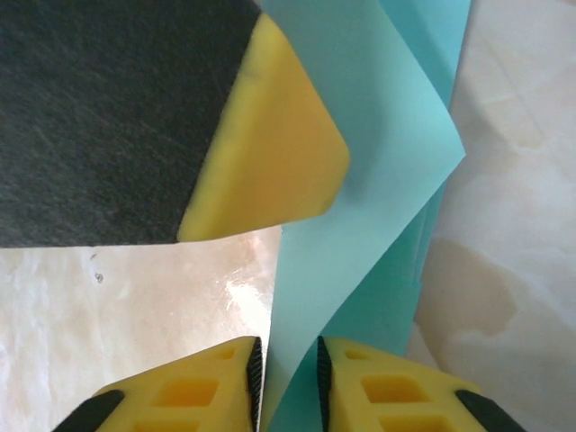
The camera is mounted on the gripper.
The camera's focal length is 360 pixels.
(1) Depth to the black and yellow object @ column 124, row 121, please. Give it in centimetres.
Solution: Looking through the camera, the black and yellow object @ column 124, row 121 is about 4.6 cm away.
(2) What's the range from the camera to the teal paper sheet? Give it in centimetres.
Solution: The teal paper sheet lies at roughly 9.4 cm from the camera.
